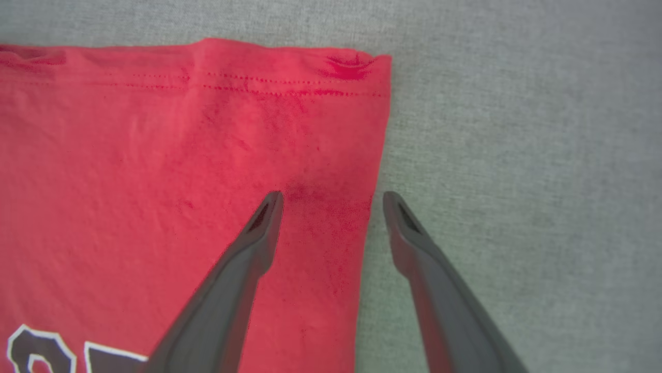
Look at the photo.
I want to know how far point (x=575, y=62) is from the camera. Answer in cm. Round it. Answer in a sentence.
Relative to the camera, point (x=575, y=62) sits at a depth of 12 cm.

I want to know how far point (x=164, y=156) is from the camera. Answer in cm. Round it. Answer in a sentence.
Relative to the camera, point (x=164, y=156) sits at a depth of 13 cm.

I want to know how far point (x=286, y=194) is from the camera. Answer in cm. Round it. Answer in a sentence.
Relative to the camera, point (x=286, y=194) sits at a depth of 13 cm.

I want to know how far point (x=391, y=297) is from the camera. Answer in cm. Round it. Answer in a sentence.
Relative to the camera, point (x=391, y=297) sits at a depth of 13 cm.

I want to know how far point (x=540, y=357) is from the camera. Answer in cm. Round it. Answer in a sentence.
Relative to the camera, point (x=540, y=357) sits at a depth of 13 cm.

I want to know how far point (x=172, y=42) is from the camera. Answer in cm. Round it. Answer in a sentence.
Relative to the camera, point (x=172, y=42) sits at a depth of 13 cm.

